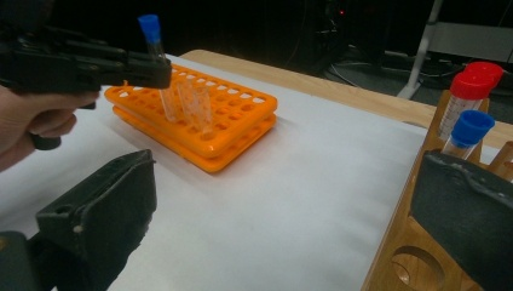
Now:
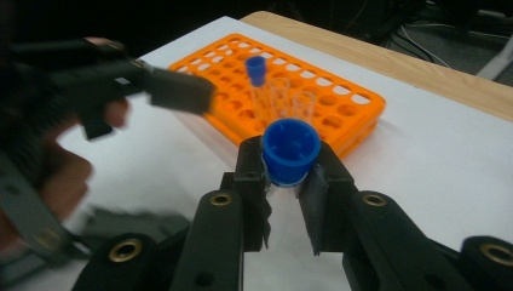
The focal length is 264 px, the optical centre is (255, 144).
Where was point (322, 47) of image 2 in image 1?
[245, 74]
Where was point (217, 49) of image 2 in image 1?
hidden
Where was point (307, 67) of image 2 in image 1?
[222, 82]
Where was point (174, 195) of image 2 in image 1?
hidden
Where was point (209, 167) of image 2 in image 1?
hidden
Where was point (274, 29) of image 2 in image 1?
[206, 63]
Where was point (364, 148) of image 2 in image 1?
[269, 139]
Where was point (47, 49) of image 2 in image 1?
moved
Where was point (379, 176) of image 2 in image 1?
[278, 156]
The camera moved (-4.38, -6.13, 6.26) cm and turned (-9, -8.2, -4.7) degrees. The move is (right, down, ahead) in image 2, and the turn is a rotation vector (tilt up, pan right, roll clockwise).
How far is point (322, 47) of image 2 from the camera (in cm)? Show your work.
Match in image 1: (245, 74)
Lens distortion: small
Corrected for the turn = (245, 74) rotated by (9, 8.2, 4.7) degrees = (291, 28)
Disparity in x = 291 - 322 = -31 px
Pixels from centre = 291 - 255 = 36 px
Depth = (focal length · move right - pixels from centre · move ahead) / disparity = (264 · (-4.38) - 36 · 6.26) / (-31) = (-1156.32 - 225.36) / (-31) = -1381.68 / (-31) = 44.6 cm
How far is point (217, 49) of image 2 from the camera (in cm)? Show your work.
Match in image 1: hidden, so can't triangulate
Estimated depth ≈ 36.3 cm
